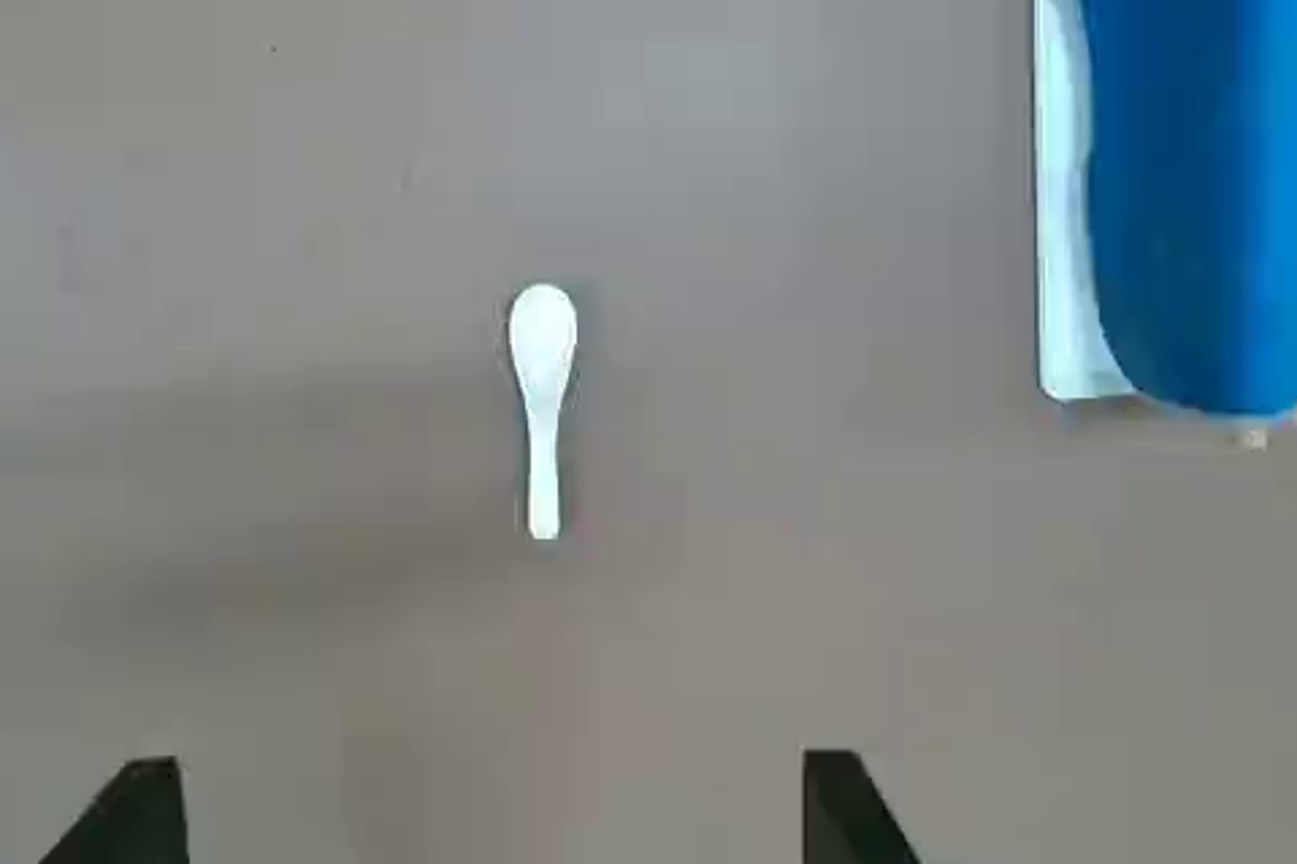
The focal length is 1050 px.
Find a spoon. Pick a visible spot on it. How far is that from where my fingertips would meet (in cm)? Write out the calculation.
Where the fingertips would meet: pixel (503, 759), depth: about 15.6 cm
Spoon: pixel (542, 410), depth: about 58.1 cm
Ahead = object depth - fingertip depth = 58.1 - 15.6 = 42.5 cm
Right of the fingertips: about -0.2 cm
Down from the fingertips: about -4.4 cm
Distance = sqrt(ahead^2 + right^2 + down^2) = sqrt(42.5^2 + (-0.2)^2 + (-4.4)^2) = 42.7 cm
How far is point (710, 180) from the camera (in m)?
0.569
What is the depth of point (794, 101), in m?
0.561
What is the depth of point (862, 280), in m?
0.578
